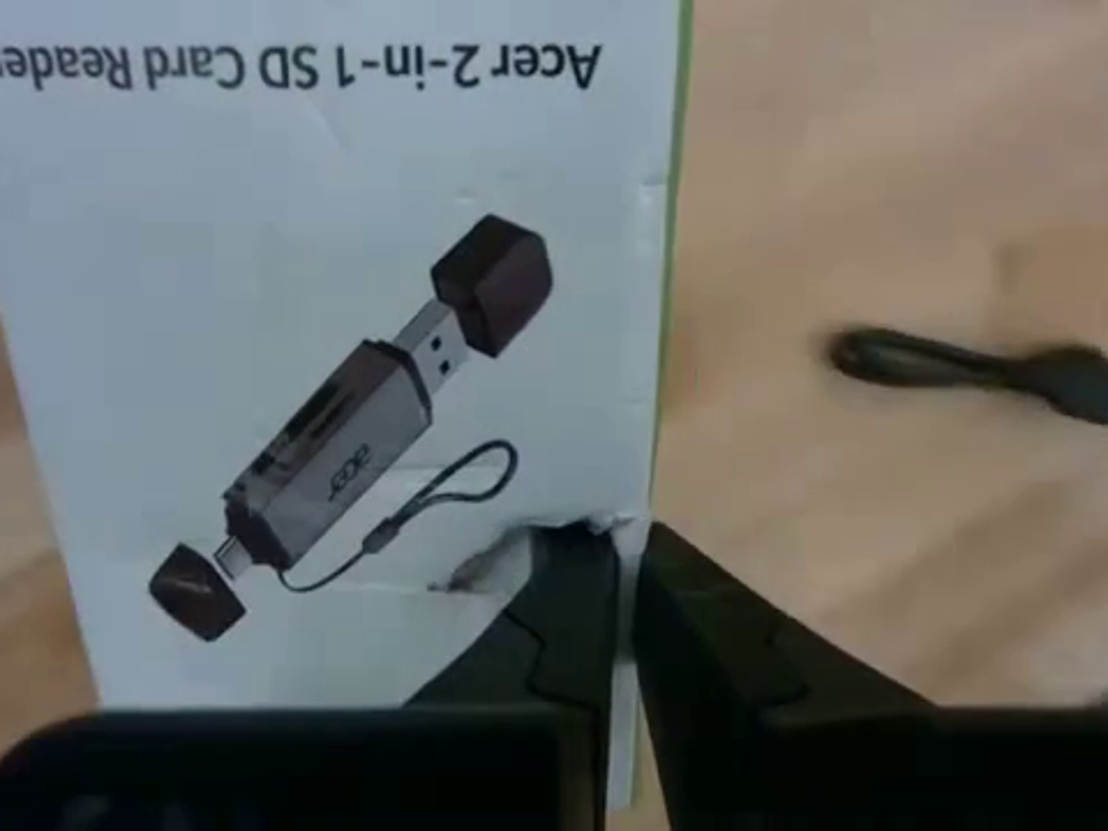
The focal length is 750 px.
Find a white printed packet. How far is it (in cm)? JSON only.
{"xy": [319, 301], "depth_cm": 9.0}
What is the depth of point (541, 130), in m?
0.083
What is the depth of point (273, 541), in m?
0.100
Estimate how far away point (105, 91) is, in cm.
8.1
